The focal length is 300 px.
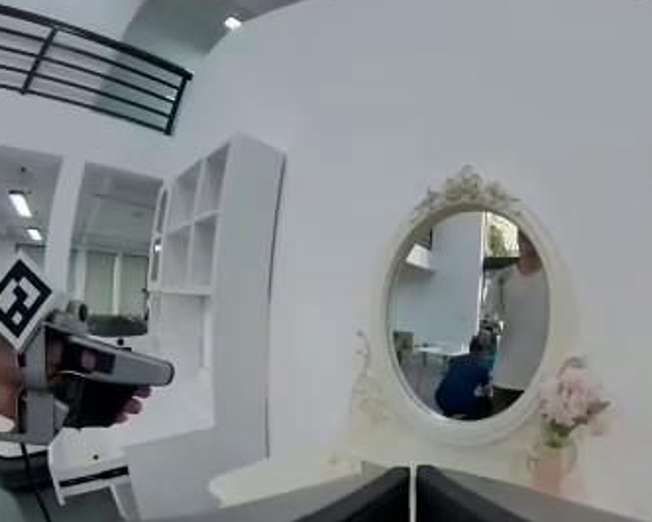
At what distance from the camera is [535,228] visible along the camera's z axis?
1.862 feet

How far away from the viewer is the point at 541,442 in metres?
0.431

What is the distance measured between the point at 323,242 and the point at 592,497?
111.5 centimetres

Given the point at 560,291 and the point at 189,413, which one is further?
the point at 189,413

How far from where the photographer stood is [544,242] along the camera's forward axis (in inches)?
21.55

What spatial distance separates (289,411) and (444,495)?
1194 millimetres

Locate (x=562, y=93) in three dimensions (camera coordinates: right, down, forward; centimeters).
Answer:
(54.4, -46.5, 57.6)

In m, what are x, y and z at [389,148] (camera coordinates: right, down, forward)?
(0.188, -0.366, 0.946)

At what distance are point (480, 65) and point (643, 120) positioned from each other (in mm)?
481

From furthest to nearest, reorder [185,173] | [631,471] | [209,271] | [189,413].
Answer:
[185,173] > [209,271] > [189,413] > [631,471]

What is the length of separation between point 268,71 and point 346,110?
97.8cm

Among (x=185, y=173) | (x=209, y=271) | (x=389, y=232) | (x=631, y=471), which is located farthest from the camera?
(x=185, y=173)

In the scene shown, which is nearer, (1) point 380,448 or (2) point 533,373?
(2) point 533,373

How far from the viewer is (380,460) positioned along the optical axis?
651 millimetres

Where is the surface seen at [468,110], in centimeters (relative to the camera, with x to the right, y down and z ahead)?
(36.8, -44.2, 76.2)

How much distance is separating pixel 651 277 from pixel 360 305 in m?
0.777

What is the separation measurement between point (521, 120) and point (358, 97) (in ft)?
2.125

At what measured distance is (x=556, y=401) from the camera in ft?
1.210

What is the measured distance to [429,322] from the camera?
755mm

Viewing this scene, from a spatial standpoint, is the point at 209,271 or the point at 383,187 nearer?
the point at 383,187

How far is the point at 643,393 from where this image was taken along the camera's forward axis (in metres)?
0.333

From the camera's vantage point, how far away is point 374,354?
0.826 meters

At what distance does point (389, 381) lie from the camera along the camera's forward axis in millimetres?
776
